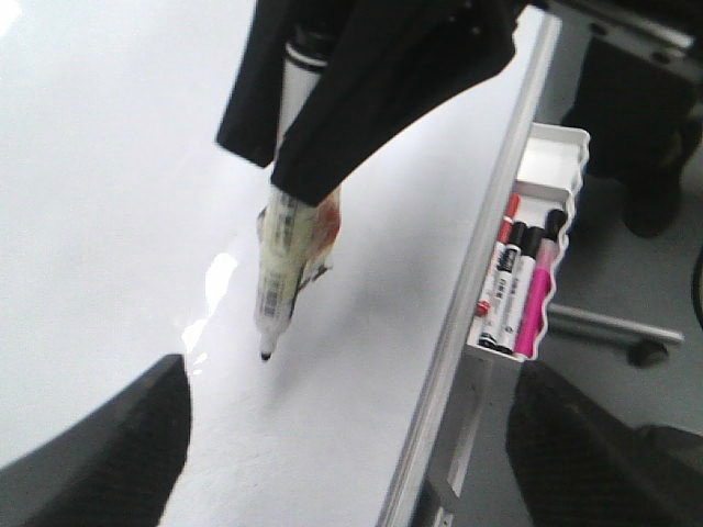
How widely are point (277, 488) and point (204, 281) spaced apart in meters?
0.11

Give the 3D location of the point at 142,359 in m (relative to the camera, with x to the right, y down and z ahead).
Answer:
(-0.102, 0.058, 0.266)

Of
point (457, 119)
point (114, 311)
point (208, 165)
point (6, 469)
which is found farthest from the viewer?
point (457, 119)

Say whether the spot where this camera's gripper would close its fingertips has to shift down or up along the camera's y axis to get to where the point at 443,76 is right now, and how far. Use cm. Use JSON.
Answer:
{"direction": "up", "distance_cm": 7.6}

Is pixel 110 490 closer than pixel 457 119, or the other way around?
pixel 110 490

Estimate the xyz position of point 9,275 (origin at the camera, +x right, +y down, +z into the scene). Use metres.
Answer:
(-0.159, 0.016, 0.254)

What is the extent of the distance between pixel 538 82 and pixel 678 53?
1.077 ft

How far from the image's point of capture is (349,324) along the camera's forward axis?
0.32m

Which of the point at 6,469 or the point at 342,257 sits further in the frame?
the point at 342,257

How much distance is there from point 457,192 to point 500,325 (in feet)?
0.58

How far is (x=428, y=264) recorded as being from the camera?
1.180 feet

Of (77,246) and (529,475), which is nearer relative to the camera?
(529,475)

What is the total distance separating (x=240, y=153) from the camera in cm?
14.8

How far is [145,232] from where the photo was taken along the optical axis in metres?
0.28

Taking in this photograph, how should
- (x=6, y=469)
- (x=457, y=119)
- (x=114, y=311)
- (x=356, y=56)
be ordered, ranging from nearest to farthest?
(x=6, y=469) < (x=356, y=56) < (x=114, y=311) < (x=457, y=119)

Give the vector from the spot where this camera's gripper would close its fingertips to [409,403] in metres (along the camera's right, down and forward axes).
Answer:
(0.035, 0.064, 0.210)

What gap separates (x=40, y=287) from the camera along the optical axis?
257 millimetres

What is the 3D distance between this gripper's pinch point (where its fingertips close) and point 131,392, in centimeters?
4.4

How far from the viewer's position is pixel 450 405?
33.7 cm

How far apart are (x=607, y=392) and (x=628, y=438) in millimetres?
1238

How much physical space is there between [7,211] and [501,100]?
0.34m

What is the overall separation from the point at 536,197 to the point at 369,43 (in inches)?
19.65

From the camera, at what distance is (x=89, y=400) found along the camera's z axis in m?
0.25

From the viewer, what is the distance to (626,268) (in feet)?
4.21

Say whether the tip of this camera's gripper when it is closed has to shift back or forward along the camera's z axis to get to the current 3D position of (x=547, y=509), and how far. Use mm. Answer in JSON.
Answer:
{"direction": "back", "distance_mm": 19}

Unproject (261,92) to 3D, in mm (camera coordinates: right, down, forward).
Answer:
(-23, -38, 140)

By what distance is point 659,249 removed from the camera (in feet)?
4.23
